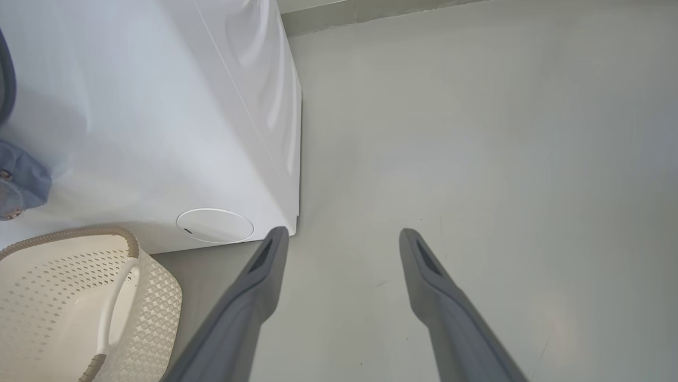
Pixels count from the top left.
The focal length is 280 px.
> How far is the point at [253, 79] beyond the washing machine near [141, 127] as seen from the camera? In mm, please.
76
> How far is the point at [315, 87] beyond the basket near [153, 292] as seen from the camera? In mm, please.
315
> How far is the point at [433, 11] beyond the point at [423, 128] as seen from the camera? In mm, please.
240
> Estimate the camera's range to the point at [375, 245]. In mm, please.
413
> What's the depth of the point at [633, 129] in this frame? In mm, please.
445
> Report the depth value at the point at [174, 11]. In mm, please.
190
